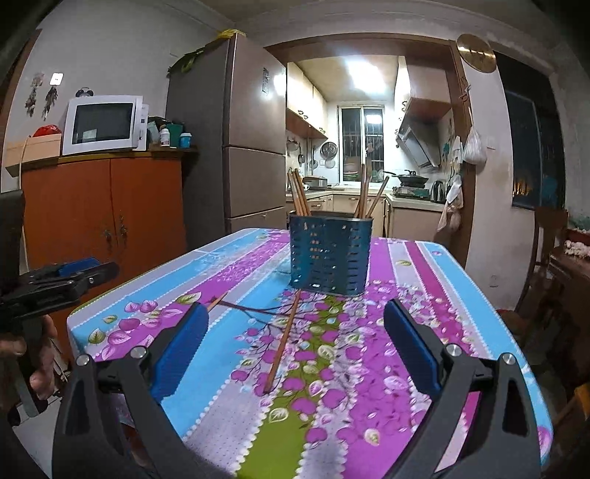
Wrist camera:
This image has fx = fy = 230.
Point x=484, y=301 and point x=165, y=102: which one is nearer to the camera? -> That would be point x=484, y=301.
What's the range from the camera to point x=311, y=119? -> I'd say 253.0 centimetres.
am i right that point x=128, y=261 is further from camera than point x=290, y=153
Answer yes or no. -> no
